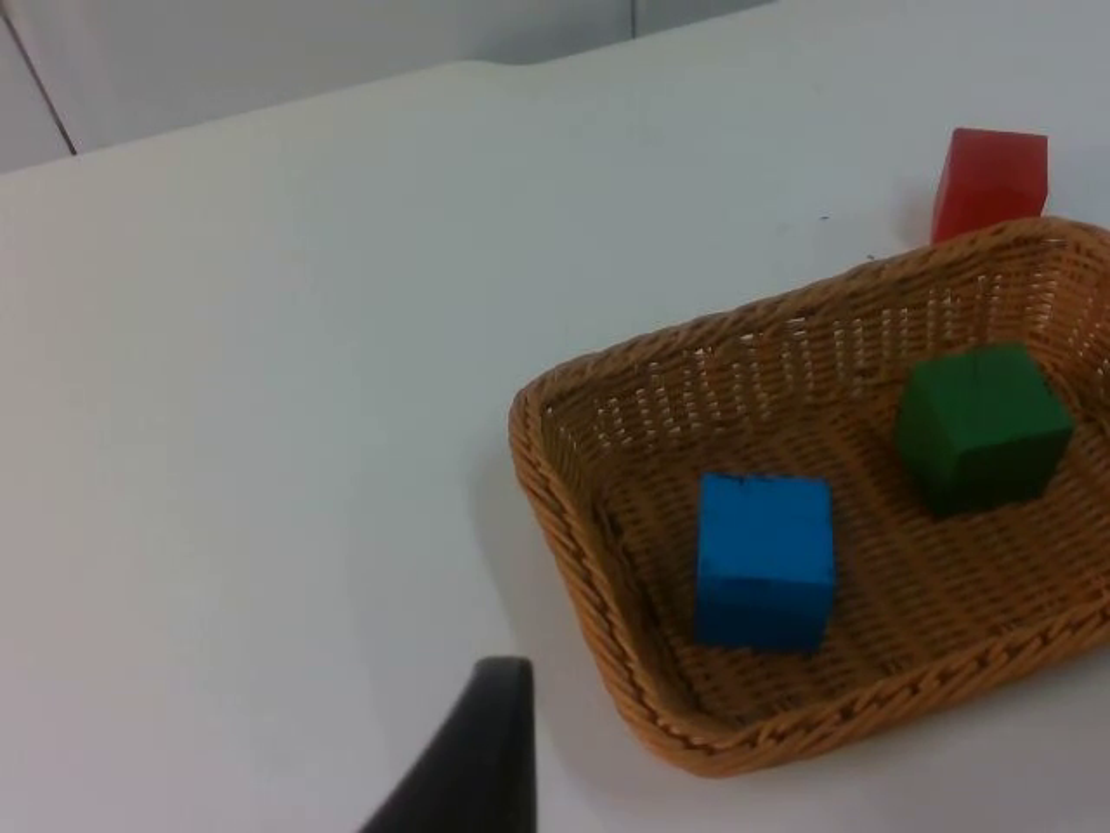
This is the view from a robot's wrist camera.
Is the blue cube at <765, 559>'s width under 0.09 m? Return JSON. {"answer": true}
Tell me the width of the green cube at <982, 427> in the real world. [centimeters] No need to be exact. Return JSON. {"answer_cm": 7}
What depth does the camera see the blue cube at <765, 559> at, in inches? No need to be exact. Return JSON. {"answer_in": 15}
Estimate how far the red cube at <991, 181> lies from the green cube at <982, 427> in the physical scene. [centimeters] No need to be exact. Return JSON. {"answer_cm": 18}
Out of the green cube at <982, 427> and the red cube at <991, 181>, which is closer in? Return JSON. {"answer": "green cube"}
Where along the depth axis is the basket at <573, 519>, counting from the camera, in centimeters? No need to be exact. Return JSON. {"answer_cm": 41}
